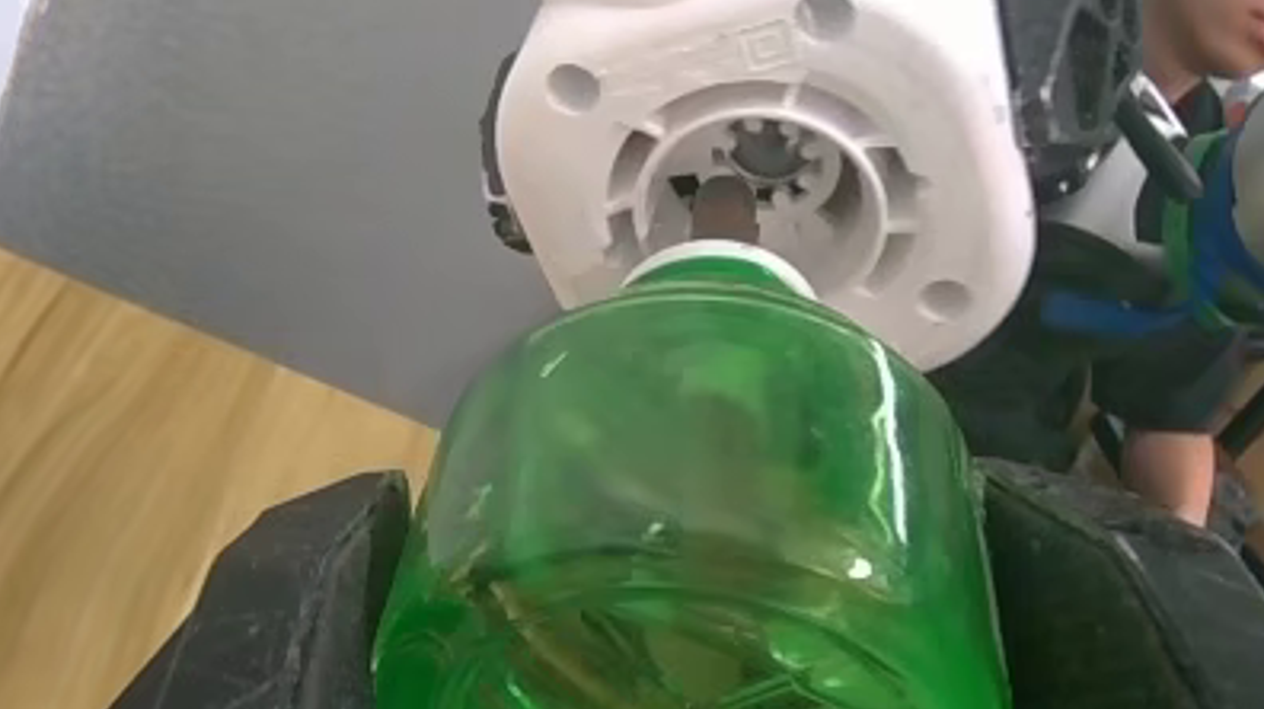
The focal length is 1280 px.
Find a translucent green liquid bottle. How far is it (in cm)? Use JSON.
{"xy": [691, 681], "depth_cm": 8.2}
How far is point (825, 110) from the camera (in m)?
0.120
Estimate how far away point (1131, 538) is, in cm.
7.8
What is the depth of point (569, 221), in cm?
13.2
